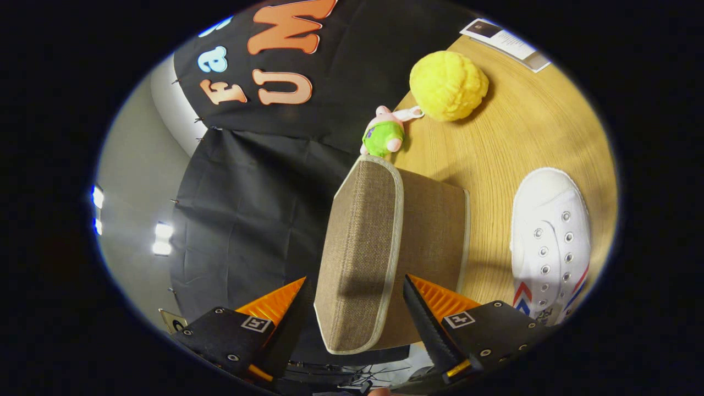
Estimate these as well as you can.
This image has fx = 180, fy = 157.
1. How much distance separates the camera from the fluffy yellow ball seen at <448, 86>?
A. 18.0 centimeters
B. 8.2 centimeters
A. 18.0 centimeters
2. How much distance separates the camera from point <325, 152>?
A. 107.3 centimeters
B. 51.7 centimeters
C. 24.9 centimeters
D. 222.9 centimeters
A. 107.3 centimeters
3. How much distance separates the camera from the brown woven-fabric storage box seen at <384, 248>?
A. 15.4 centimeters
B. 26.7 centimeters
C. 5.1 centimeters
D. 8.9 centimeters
A. 15.4 centimeters
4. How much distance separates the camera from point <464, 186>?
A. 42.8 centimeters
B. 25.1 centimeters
B. 25.1 centimeters
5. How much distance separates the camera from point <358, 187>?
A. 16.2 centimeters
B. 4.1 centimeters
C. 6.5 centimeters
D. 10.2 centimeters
A. 16.2 centimeters
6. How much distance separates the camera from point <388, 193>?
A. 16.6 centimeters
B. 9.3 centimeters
A. 16.6 centimeters
